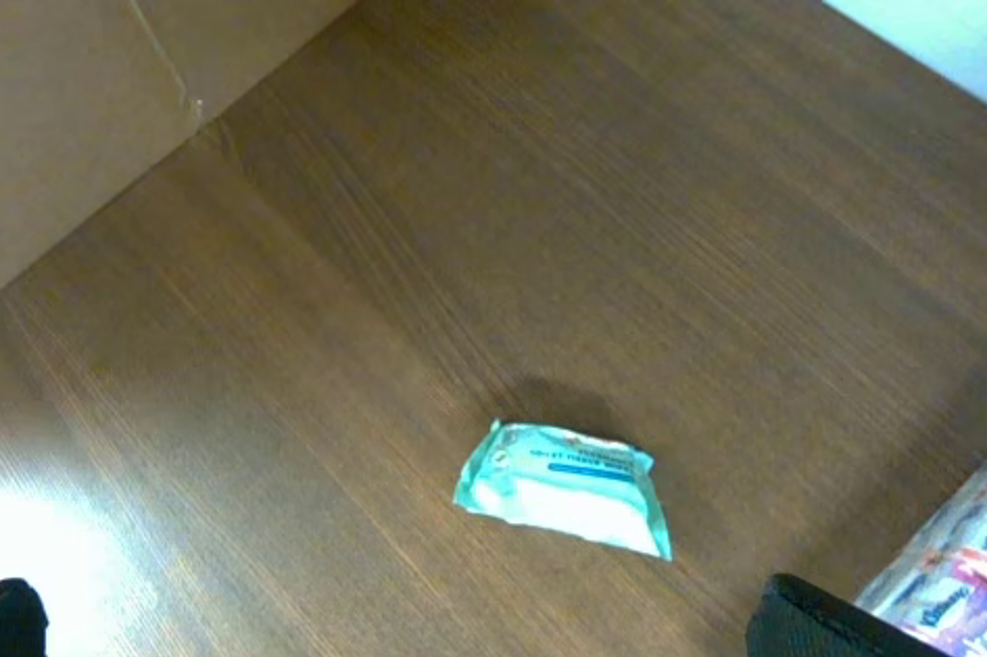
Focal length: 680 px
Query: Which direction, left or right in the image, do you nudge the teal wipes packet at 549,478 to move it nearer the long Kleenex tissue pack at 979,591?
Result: right
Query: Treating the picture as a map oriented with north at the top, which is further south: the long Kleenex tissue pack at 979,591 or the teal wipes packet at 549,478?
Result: the long Kleenex tissue pack
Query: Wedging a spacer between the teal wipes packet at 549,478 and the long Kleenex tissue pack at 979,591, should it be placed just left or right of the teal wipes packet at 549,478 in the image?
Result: right
